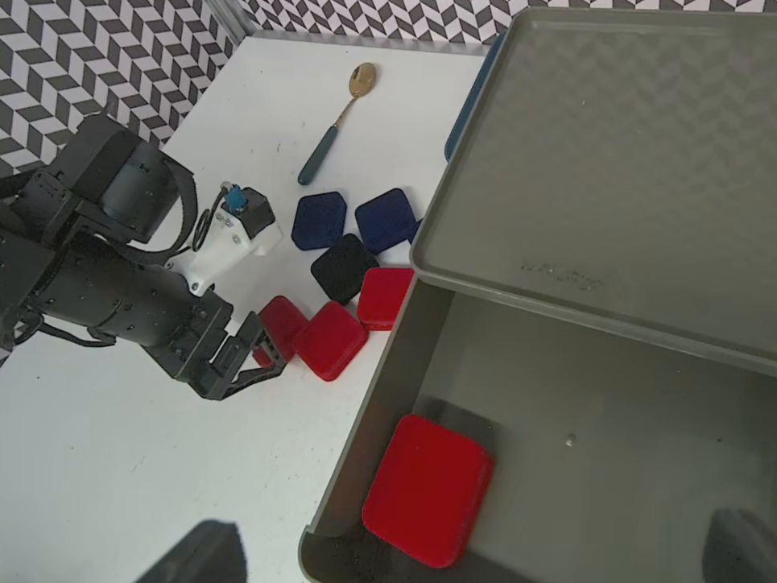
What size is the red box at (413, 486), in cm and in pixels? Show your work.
True size: about 5.4 cm
Edges: (378, 471), (478, 514)
Size in the image = sqrt((478 - 378)^2 + (514 - 471)^2) = 109 px
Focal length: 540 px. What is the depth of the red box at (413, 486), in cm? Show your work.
Distance = focal length * true size / size in the image = 540 * 5.4 / 109 = 26.8 cm
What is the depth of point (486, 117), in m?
0.328
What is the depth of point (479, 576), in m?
0.262
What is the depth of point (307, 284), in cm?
56.1
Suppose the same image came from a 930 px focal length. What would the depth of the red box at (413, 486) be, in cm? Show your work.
Distance = focal length * true size / size in the image = 930 * 5.4 / 109 = 46.1 cm
